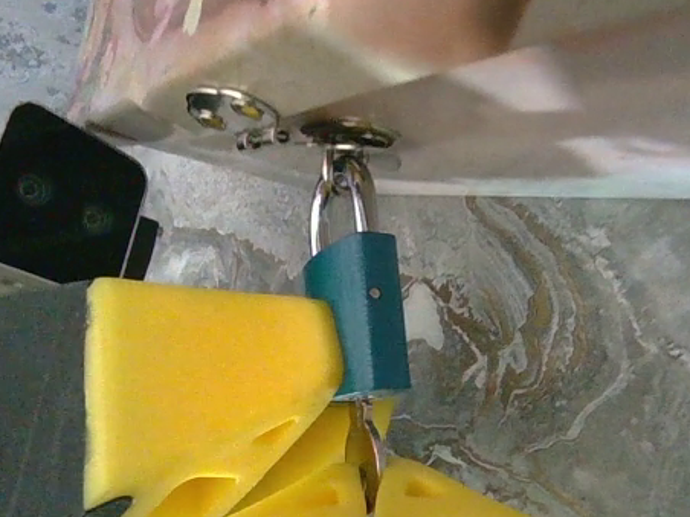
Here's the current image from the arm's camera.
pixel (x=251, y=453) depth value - 3.4 inches
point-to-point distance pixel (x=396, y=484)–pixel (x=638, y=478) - 2.1 inches
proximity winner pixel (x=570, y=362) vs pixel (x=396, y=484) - pixel (x=396, y=484)
